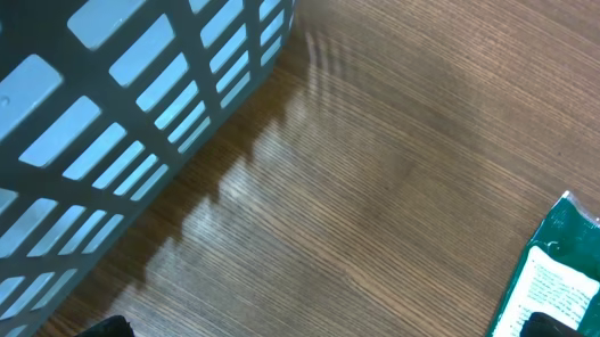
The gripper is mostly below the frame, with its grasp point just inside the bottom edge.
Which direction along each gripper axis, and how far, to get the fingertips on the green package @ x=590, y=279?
right 18.3 centimetres / down 8.7 centimetres / forward 13.7 centimetres
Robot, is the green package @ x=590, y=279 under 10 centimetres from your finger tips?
no
